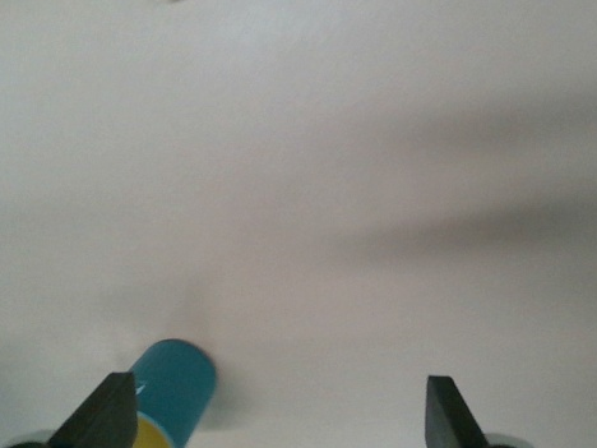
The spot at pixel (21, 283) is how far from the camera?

47.6cm.

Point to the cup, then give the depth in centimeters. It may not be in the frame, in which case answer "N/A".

(170, 410), 39.5cm

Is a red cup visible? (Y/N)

N.

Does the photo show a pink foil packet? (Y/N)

N.

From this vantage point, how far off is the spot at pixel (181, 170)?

40.0cm.

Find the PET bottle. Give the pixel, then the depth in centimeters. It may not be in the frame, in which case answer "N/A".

N/A

